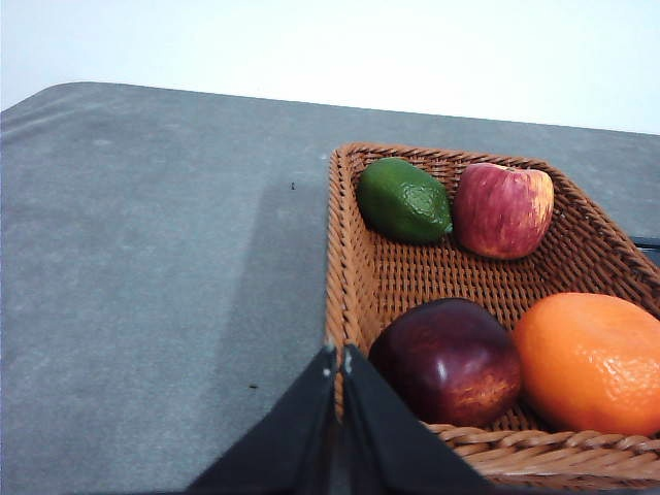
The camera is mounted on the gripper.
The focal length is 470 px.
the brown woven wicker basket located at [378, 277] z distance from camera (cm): 33.5
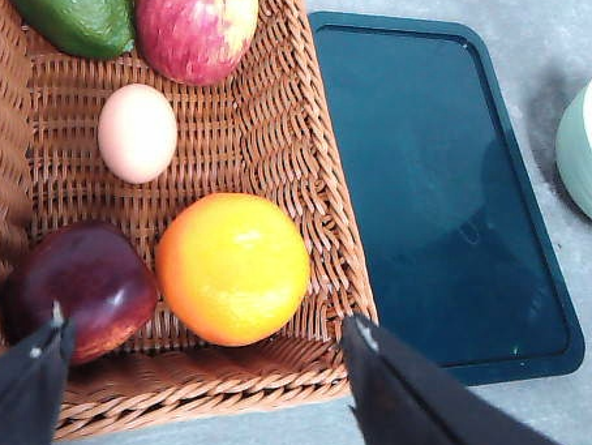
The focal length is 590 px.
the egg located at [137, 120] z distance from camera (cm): 31.6
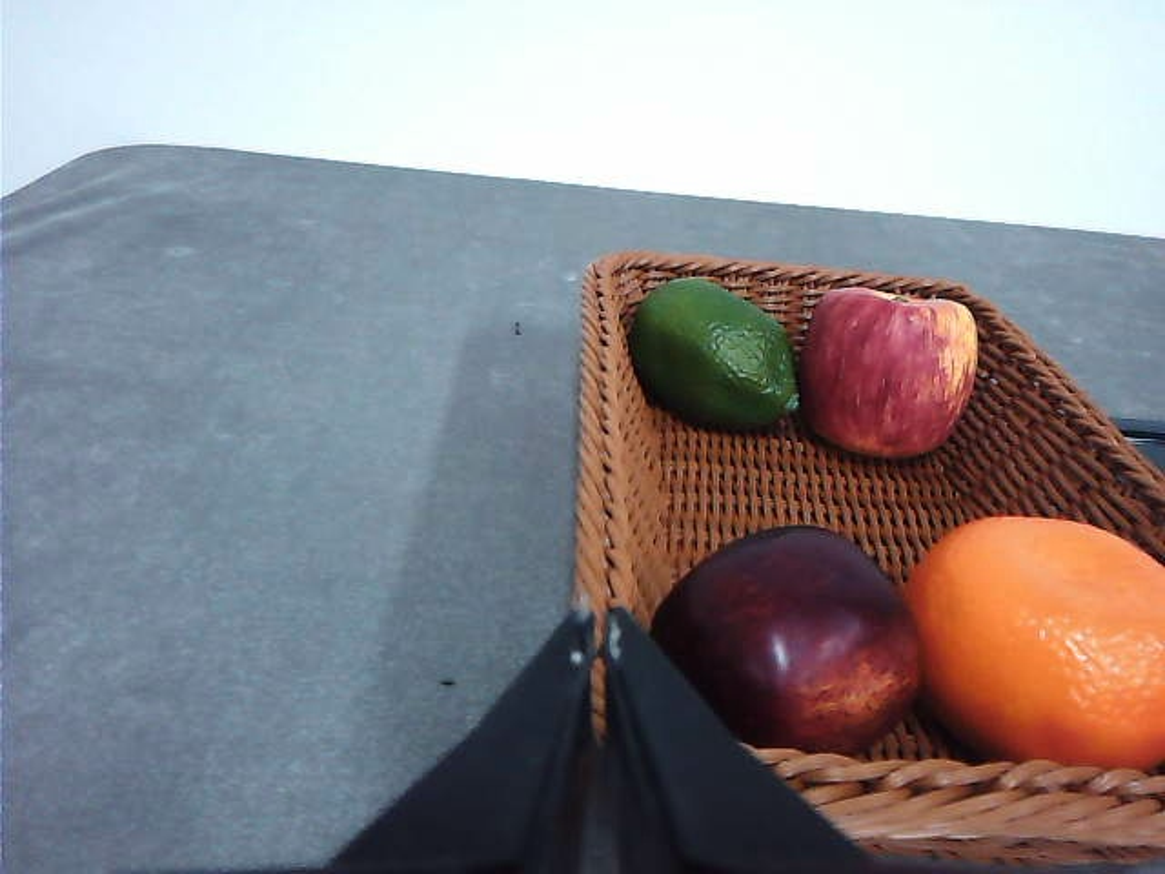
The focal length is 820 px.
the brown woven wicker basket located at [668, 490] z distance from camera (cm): 33.3
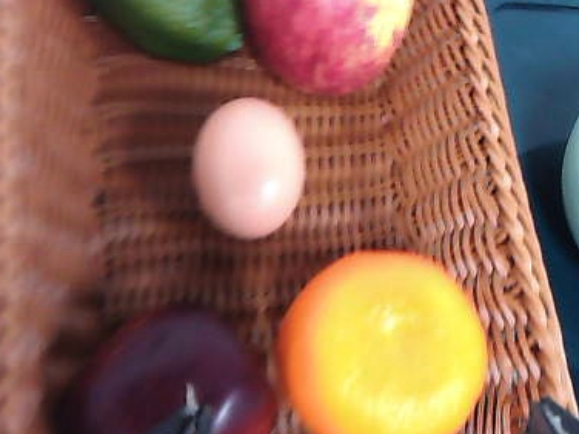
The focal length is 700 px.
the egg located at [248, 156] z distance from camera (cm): 26.8
